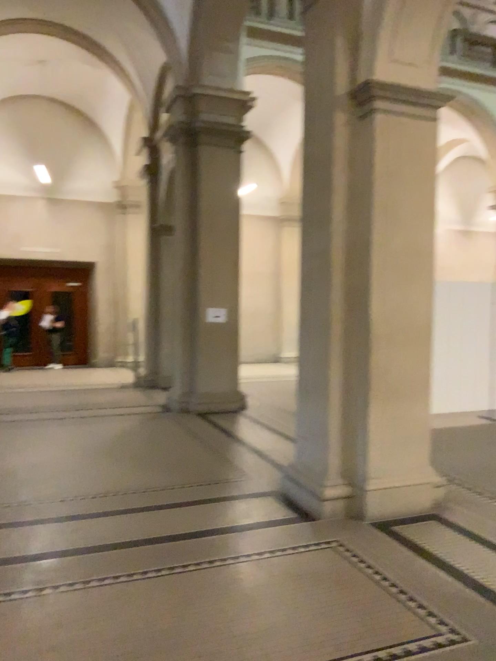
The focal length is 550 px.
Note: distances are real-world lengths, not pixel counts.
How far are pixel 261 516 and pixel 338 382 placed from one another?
1.14 metres

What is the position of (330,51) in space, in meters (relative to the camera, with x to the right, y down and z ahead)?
(0.60, -2.05, 4.09)

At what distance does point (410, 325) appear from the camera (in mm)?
4207

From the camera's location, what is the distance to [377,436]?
4.12m

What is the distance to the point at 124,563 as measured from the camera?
10.8 feet

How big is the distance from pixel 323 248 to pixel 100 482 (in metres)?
2.73

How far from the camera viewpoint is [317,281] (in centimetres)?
420

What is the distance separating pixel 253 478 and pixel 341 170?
107 inches

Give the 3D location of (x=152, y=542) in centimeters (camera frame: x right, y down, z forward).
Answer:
(-63, 139, 360)

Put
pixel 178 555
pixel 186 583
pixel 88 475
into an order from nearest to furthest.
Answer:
pixel 186 583
pixel 178 555
pixel 88 475

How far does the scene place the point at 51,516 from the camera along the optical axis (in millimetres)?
4020

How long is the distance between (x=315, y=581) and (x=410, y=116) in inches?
128

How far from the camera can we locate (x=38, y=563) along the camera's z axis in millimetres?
3301

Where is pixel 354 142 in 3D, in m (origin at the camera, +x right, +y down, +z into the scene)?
(0.77, -1.37, 4.07)

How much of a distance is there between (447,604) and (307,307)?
7.22ft

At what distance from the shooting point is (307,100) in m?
4.23

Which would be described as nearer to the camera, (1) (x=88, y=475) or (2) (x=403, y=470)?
(2) (x=403, y=470)

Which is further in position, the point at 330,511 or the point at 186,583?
the point at 330,511

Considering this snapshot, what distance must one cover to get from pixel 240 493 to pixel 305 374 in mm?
1135

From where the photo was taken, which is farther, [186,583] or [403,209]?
[403,209]

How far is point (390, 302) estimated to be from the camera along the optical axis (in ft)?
13.5

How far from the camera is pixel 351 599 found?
2920 mm

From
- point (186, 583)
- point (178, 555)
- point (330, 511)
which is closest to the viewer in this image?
point (186, 583)
